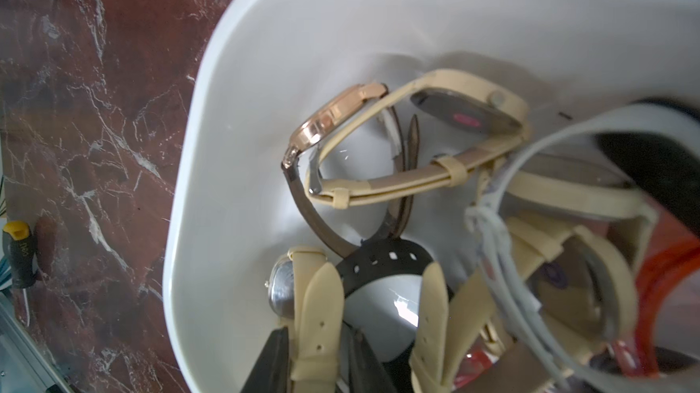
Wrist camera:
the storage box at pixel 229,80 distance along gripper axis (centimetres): 3.1
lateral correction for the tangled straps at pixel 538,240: right
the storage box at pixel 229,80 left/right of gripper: left
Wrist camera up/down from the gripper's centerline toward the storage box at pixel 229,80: up
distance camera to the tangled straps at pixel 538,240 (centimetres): 7.9
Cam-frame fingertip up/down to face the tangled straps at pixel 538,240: up
